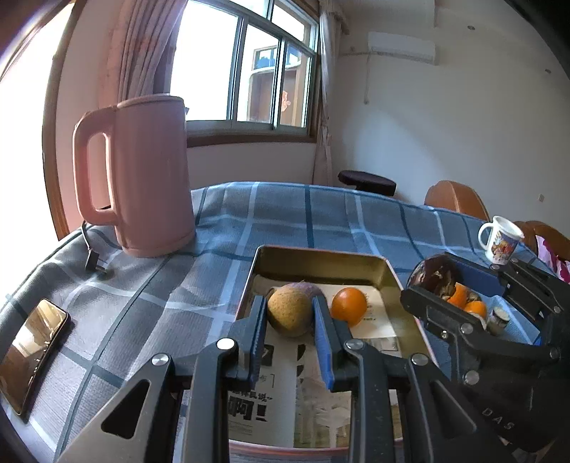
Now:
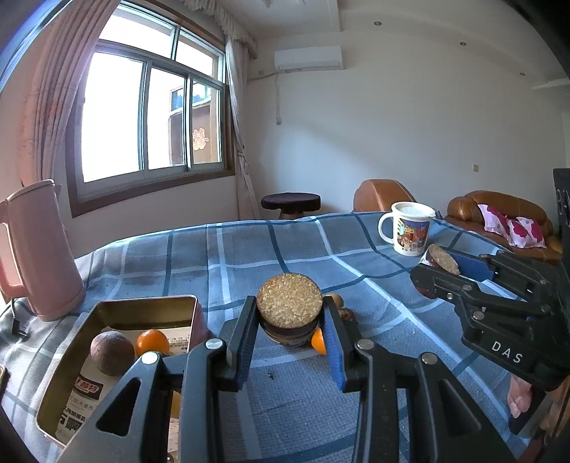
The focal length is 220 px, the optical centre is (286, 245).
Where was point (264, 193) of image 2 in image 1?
[342, 168]
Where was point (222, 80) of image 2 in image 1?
[313, 49]
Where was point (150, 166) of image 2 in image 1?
[238, 118]
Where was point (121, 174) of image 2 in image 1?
[209, 119]
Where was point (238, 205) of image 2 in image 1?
[314, 174]
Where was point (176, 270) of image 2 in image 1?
[317, 226]
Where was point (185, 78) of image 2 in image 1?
[279, 40]
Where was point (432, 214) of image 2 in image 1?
[521, 235]
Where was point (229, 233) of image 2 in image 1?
[367, 202]
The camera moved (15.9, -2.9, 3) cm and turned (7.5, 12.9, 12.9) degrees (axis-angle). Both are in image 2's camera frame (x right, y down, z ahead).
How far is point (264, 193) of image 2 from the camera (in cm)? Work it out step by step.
In image 1: (342, 168)
Lens distortion: too large to triangulate
Estimated depth ≈ 268.0 cm
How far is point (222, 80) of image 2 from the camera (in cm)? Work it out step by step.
In image 1: (313, 49)
Lens distortion: too large to triangulate
Estimated depth ≈ 185.8 cm
